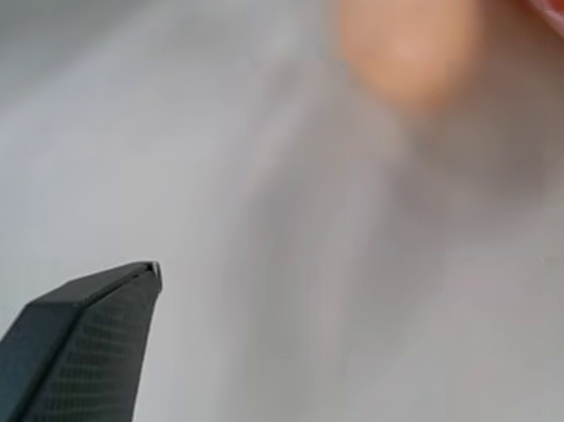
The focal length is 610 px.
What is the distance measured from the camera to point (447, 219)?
0.161 meters

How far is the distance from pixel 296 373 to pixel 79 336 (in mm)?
83

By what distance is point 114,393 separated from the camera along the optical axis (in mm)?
83

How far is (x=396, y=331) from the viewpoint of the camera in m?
0.146

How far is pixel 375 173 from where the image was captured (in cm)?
17.7

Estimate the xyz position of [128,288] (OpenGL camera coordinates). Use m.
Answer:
(-0.022, -0.012, -0.092)

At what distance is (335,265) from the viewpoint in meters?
0.162

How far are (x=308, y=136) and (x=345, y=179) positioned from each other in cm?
2.2

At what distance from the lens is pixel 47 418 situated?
0.211 feet

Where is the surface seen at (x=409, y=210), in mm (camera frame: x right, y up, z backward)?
(35, 0, -167)

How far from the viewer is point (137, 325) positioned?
0.310 ft

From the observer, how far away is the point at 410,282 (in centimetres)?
15.3

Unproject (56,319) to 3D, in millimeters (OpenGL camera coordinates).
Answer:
(-26, -13, -74)

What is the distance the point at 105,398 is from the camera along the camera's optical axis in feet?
0.261
